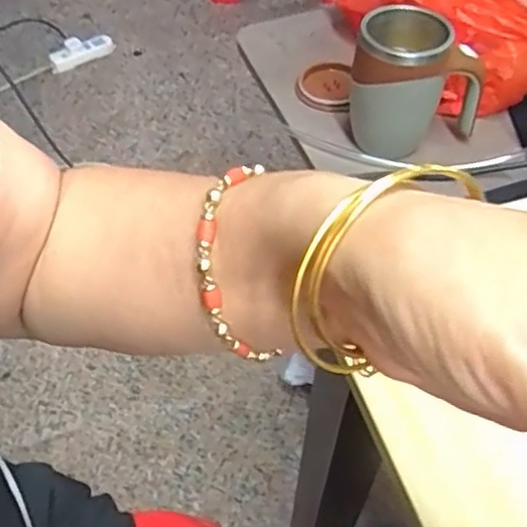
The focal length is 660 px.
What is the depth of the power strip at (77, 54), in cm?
169.9
